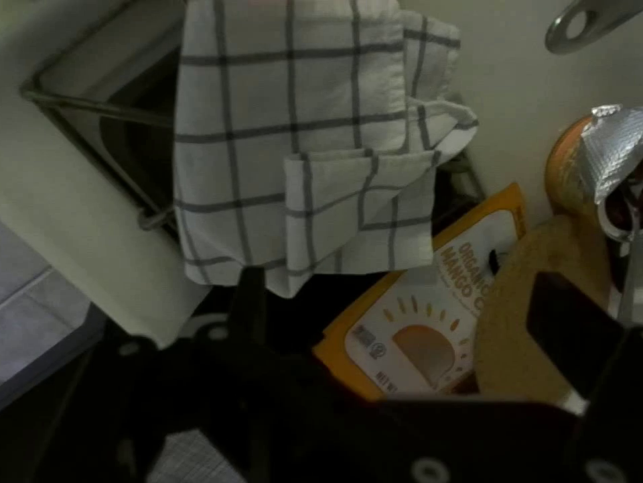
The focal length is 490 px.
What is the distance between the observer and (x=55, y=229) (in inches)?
12.96

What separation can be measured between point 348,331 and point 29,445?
522 mm

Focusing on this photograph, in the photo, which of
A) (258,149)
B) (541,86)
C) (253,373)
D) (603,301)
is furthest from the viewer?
(603,301)

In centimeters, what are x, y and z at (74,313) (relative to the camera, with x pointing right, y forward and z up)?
(-70.4, 137.6, -20.6)

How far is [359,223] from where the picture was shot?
304mm

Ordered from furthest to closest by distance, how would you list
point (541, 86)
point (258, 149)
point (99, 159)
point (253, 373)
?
1. point (541, 86)
2. point (99, 159)
3. point (258, 149)
4. point (253, 373)

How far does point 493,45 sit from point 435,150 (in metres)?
0.111

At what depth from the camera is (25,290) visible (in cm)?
130.6

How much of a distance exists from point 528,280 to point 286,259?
206mm

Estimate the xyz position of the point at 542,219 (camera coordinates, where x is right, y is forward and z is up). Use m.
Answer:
(0.187, 0.425, 0.019)

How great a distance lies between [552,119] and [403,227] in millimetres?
160

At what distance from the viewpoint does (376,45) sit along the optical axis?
27.1 cm

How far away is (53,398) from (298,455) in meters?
0.629

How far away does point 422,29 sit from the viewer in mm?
283

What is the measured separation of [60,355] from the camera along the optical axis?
0.608m

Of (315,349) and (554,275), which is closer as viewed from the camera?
(554,275)

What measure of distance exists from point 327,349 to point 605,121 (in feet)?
0.836

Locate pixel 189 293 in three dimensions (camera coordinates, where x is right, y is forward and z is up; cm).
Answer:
(-10.3, 37.8, -4.0)

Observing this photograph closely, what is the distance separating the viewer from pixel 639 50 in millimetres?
378

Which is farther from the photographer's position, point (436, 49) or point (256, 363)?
point (436, 49)

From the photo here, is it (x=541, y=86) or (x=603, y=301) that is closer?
(x=541, y=86)

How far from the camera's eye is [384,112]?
28.4cm

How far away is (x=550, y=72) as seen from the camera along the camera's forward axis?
0.368 m
